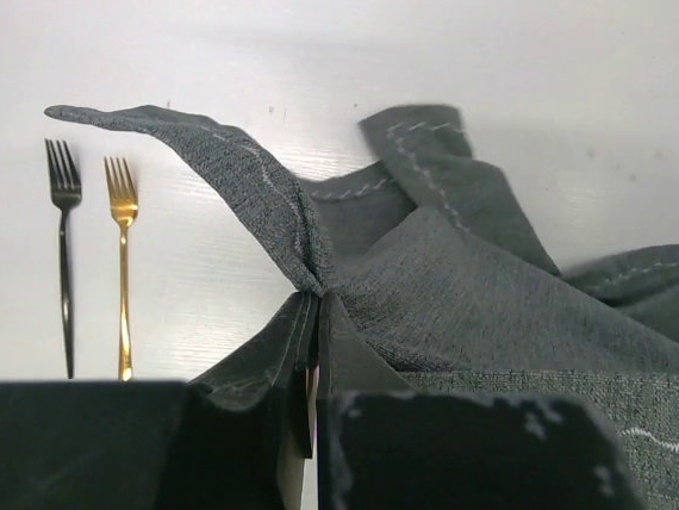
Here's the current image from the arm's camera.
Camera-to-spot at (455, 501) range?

Approx. 1.2 inches.

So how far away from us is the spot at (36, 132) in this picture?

Approx. 16.0 inches.

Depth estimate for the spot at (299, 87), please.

Approx. 16.1 inches.

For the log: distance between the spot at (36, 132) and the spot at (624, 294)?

Approx. 21.4 inches.

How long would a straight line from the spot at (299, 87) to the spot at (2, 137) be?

Approx. 10.5 inches.

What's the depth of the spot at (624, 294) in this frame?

Approx. 16.4 inches.

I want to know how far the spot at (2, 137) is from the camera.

Approx. 16.0 inches.

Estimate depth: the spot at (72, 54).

Approx. 15.7 inches.

